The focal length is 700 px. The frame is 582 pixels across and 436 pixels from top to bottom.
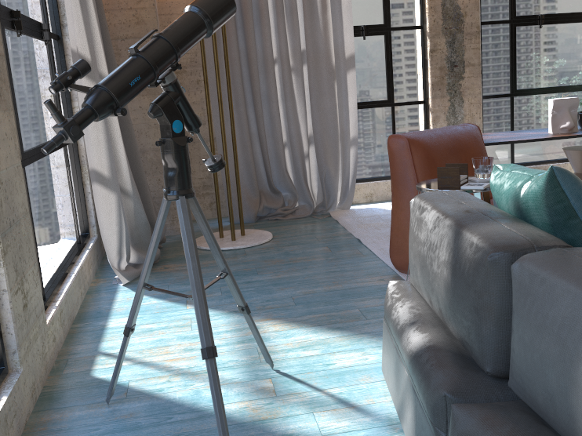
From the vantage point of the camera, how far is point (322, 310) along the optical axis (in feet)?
10.8

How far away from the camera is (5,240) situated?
240 centimetres

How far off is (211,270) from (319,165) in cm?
165

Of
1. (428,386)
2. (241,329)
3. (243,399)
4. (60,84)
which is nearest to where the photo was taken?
(428,386)

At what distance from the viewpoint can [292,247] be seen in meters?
4.59

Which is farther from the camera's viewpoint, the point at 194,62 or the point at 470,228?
the point at 194,62

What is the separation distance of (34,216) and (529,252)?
2.36 meters

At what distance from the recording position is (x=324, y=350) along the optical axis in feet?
9.26

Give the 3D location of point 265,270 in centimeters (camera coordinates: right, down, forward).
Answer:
(-15, 31, 409)

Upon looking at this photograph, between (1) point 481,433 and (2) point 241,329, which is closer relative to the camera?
(1) point 481,433

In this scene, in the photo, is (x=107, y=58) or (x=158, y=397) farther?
(x=107, y=58)

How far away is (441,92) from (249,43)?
1.71m

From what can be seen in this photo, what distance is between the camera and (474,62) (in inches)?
232

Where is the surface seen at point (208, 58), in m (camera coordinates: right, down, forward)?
(-0.64, -1.24, 5.43)

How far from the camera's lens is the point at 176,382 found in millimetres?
2631

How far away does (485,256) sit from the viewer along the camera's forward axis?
1.60 m

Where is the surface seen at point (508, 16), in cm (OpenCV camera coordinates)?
(188, -174, 596)

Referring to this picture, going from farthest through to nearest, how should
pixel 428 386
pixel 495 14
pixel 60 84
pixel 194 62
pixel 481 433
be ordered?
pixel 495 14, pixel 194 62, pixel 60 84, pixel 428 386, pixel 481 433

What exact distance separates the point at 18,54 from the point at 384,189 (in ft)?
11.5

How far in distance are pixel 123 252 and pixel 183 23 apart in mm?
2157

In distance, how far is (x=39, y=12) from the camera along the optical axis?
3.84 m

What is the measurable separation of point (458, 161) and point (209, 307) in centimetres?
157

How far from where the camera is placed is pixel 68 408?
2482 millimetres
